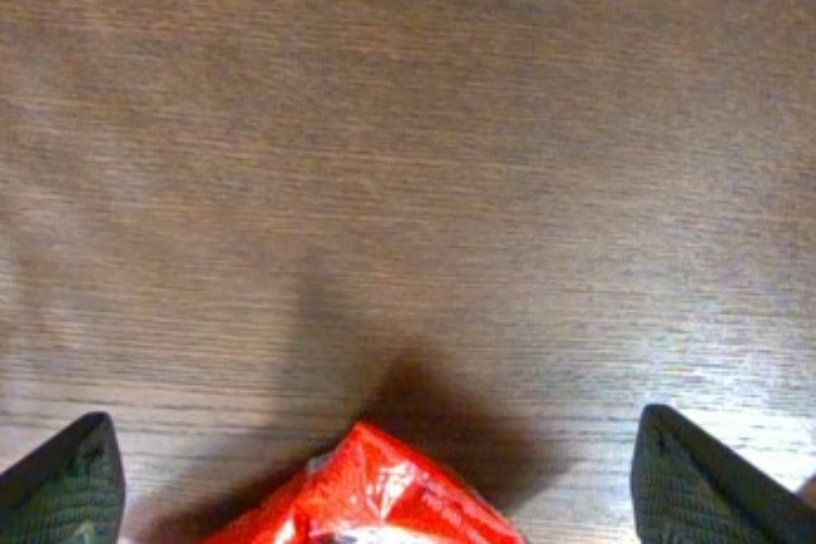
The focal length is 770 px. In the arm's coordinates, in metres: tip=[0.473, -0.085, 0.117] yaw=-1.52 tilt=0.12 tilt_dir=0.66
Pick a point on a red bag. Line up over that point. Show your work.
Red bag: at (372, 530)
Going straight down, the gripper lands at: (412, 147)
Error right in the picture: about -0.008 m
Error up in the picture: about -0.110 m
Picture right, in the arm's axes = (cos(yaw), sin(yaw)) = (cos(-1.52), sin(-1.52)) = (0.051, -0.999)
Picture up, in the arm's axes = (-sin(yaw), cos(yaw)) = (0.999, 0.051)
Move = error right * picture right + error up * picture up = -0.008 * (0.051, -0.999) + (-0.110) * (0.999, 0.051) = (-0.110, 0.002) m
Goal = tip + move = (0.473, -0.085) + (-0.110, 0.002) = (0.363, -0.083) m
Distance to move = sqrt((-0.110)^2 + 0.002^2) = 0.110 m
Already lined up (within 0.02 m)? 0.110 >= 0.02, so no
